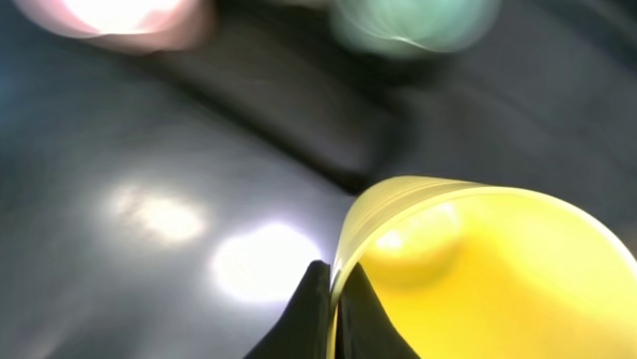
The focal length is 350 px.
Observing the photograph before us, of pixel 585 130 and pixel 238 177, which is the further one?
pixel 585 130

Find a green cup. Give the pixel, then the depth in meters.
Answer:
(415, 15), 0.299 meters

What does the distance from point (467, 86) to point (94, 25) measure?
0.948ft

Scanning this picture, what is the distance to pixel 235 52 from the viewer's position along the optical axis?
284 mm

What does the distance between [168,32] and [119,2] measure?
79mm

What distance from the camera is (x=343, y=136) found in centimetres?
30.2

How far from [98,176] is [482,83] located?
1.123 ft

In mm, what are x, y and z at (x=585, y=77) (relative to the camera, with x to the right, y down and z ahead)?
(254, -97, 328)

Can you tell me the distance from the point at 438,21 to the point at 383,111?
0.093m

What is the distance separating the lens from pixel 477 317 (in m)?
0.142

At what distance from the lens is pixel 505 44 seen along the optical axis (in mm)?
314

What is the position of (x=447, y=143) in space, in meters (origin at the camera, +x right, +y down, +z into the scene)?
(0.118, -0.033, 0.316)

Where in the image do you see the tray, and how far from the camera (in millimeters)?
[300,111], 295 millimeters

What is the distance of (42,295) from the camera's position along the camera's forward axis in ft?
0.930

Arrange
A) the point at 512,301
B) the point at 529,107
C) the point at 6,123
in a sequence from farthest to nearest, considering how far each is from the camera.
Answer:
the point at 529,107
the point at 6,123
the point at 512,301

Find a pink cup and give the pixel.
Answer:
[108,5]

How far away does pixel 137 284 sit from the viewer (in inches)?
11.52

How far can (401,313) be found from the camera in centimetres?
15.4

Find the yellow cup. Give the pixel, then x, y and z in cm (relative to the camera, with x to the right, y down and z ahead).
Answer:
[494, 283], at (7.4, 4.4, 14.5)

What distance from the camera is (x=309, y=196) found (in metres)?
0.304

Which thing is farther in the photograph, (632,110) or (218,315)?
(632,110)
